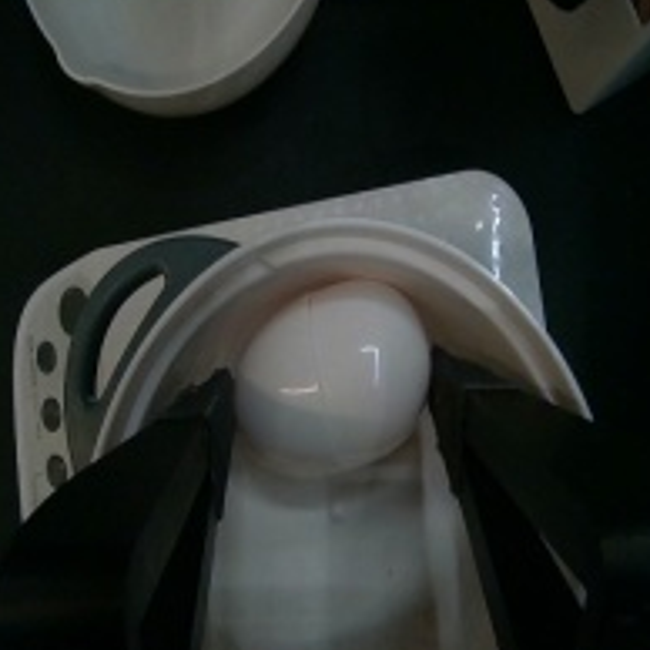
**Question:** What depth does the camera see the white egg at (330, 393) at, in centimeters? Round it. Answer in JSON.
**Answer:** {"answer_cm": 12}

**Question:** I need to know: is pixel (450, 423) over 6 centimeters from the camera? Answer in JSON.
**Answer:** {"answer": true}

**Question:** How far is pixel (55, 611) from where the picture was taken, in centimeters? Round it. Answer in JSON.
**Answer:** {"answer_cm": 7}

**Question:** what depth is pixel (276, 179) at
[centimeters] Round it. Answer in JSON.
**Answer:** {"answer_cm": 20}

